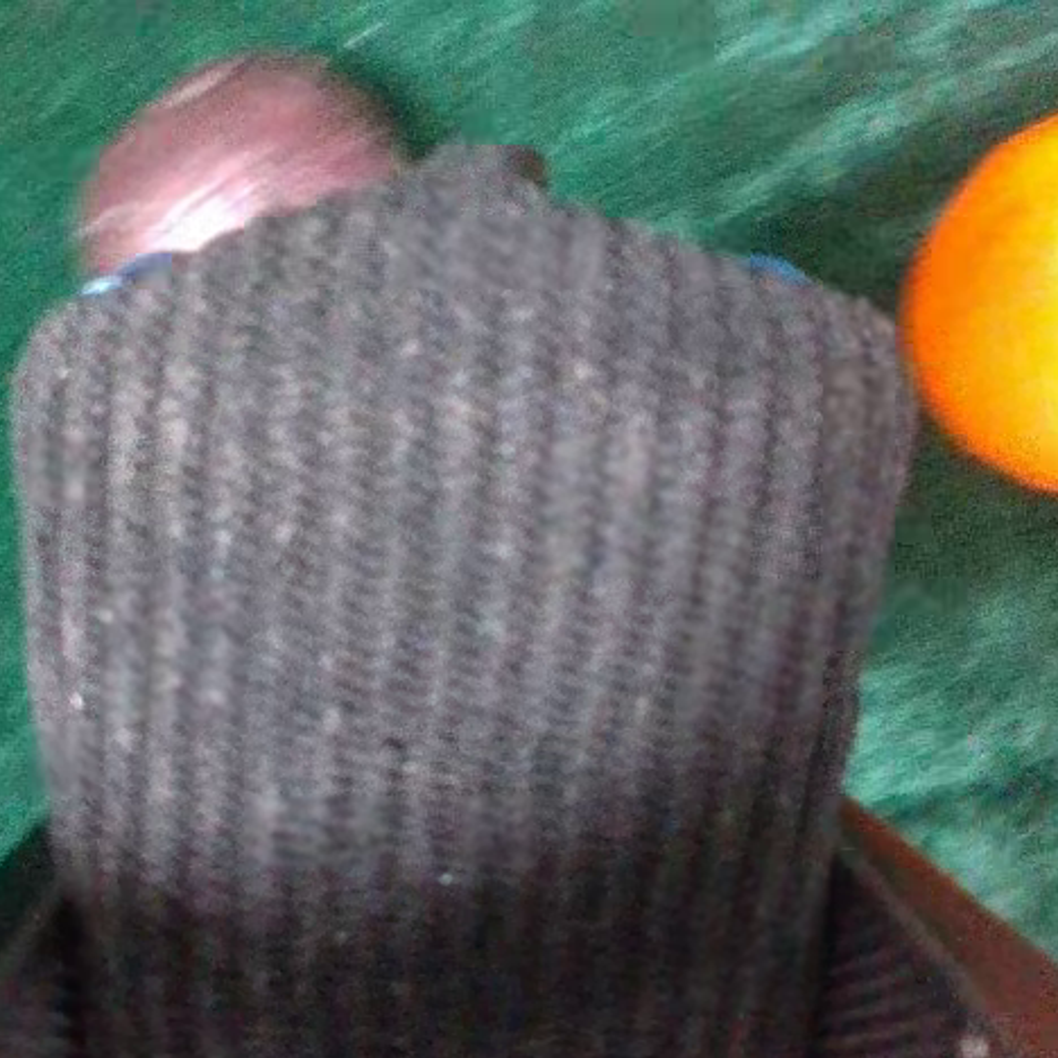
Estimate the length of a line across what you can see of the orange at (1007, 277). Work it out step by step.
True span: about 6.3 cm
Opposite edges: (1007, 141), (1007, 473)
Span in pixels = 473 - 141 = 332 px
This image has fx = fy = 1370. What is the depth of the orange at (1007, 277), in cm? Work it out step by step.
Depth = focal length * true span / span in pixels = 1370 * 6.3 / 332 = 26.0 cm
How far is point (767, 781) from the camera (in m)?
0.088
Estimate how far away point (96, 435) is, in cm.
8.0
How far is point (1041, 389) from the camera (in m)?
0.253
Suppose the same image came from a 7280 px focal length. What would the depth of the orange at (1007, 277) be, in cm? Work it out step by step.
Depth = focal length * true span / span in pixels = 7280 * 6.3 / 332 = 138.1 cm
